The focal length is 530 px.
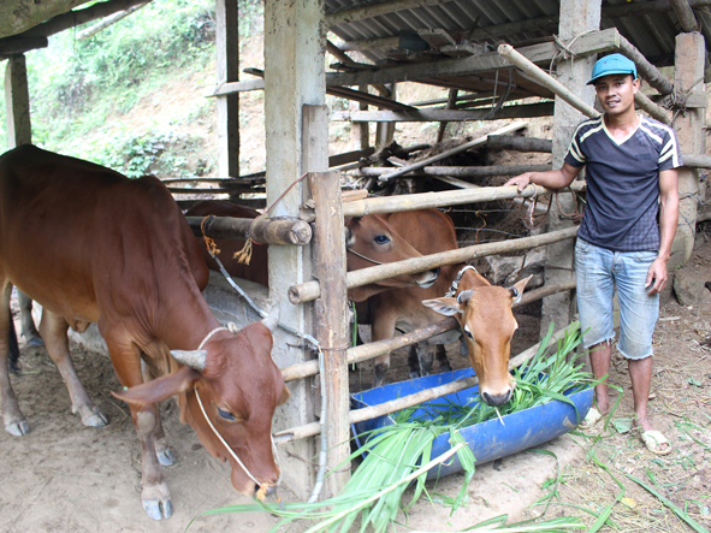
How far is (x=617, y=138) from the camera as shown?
345 cm

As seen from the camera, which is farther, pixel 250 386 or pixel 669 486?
pixel 669 486

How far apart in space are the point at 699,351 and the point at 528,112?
11.5 ft

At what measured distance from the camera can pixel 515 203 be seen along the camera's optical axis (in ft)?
22.8

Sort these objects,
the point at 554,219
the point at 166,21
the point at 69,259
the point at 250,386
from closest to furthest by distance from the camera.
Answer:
1. the point at 250,386
2. the point at 69,259
3. the point at 554,219
4. the point at 166,21

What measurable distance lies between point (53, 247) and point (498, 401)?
9.85 feet

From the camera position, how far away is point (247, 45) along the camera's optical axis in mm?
19393

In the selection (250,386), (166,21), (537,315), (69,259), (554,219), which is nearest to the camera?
(250,386)

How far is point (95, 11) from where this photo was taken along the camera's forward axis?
533cm

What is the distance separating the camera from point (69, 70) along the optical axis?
2065 cm

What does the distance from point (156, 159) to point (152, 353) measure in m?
14.2

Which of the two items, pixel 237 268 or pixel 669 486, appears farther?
pixel 237 268

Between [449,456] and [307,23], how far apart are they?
235 cm

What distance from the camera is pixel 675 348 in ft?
16.6

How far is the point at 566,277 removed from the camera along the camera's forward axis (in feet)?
13.8

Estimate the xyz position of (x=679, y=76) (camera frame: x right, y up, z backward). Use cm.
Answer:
(317, 186, -529)

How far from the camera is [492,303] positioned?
3.24 m

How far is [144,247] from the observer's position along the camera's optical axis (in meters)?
3.11

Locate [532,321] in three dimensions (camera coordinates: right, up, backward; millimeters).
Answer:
(2097, -657, -6370)

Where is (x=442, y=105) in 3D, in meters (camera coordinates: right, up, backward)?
(1.62, 3.02, -10.03)

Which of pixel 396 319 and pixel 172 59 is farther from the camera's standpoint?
pixel 172 59

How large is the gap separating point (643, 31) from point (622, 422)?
4.68m

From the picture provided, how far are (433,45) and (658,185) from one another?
2.25 metres
